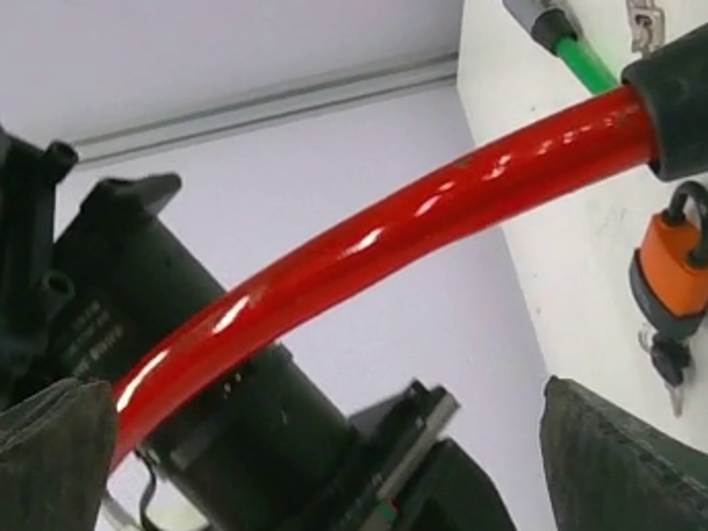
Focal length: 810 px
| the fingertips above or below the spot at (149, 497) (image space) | above |
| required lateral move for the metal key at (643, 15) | right |
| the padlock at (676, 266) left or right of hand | right |
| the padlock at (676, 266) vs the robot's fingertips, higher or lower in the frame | higher |
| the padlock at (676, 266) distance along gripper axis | 16 cm |
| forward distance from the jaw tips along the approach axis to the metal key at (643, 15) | 25 cm |
